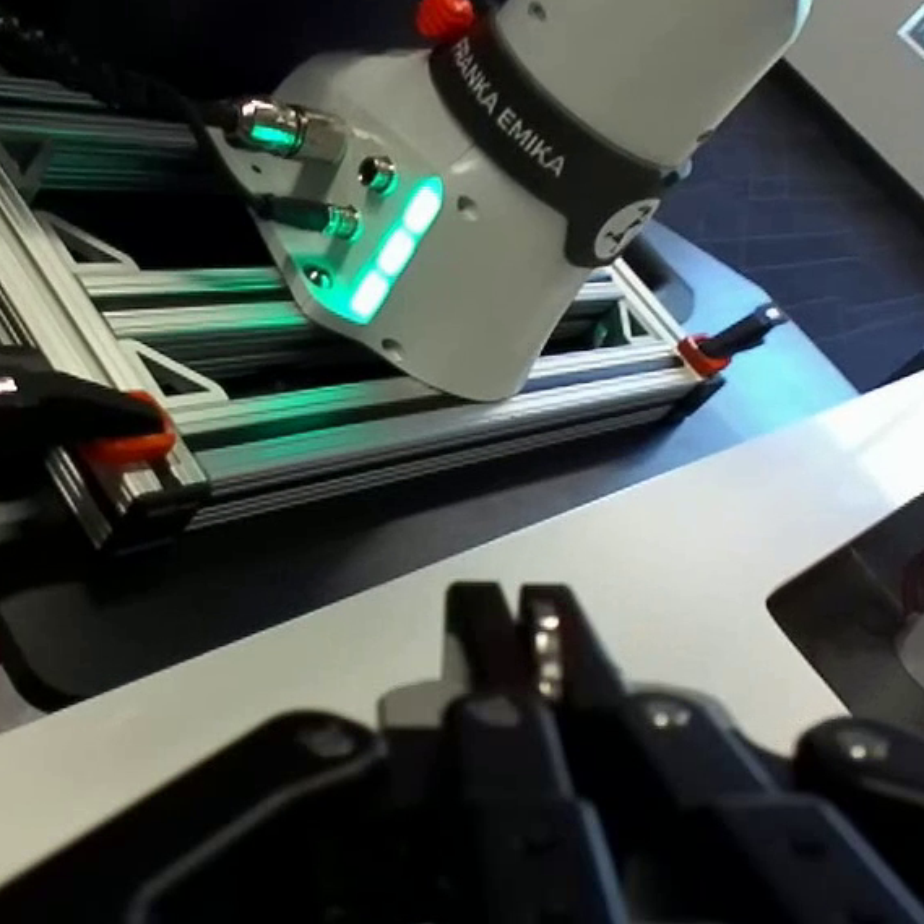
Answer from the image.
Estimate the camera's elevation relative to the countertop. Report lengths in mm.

294

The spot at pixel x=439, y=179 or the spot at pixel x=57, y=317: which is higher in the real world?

spot at pixel x=439, y=179

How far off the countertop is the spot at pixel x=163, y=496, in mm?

0

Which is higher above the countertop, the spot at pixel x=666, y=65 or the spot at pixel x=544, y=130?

spot at pixel x=666, y=65

